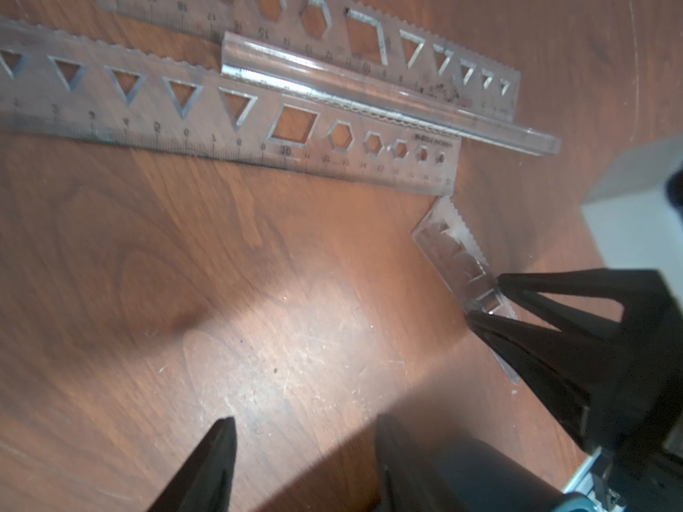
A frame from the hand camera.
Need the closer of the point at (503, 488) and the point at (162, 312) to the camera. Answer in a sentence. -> Between the point at (162, 312) and the point at (503, 488), the nearer to the camera turns out to be the point at (162, 312).
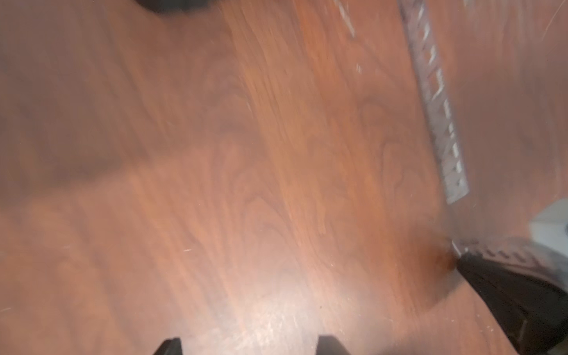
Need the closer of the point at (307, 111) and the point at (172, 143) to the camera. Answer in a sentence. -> Between the point at (172, 143) and the point at (307, 111), the nearer to the camera turns out to be the point at (172, 143).
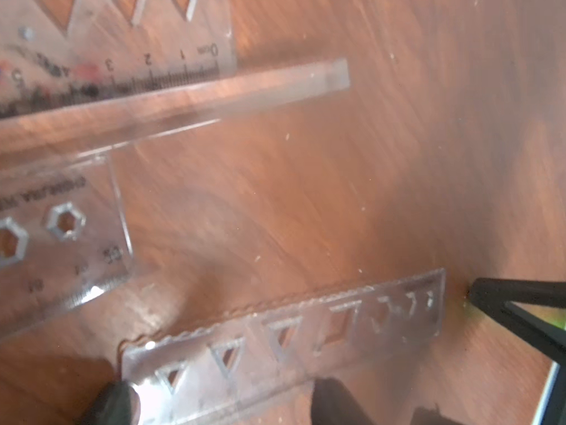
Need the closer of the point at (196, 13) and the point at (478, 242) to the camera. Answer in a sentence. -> Between the point at (478, 242) and the point at (196, 13), the nearer to the camera turns out to be the point at (196, 13).
